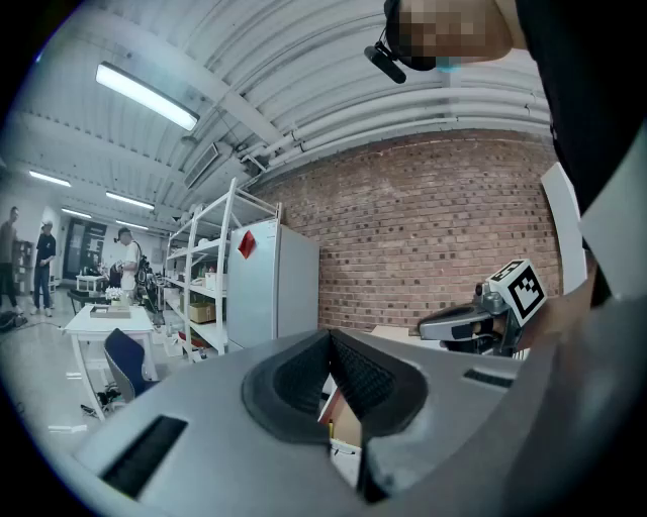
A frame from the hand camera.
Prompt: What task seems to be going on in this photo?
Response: Someone seems to be handling things with hand-held grippers, though the exact task isn't clear.

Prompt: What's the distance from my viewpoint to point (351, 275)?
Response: 125.2 centimetres

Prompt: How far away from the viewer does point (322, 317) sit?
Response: 130.7 centimetres

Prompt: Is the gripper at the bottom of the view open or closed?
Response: Closed, or nearly so

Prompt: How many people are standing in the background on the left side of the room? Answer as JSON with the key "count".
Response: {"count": 3}

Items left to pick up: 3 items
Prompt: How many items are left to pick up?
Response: 3 items

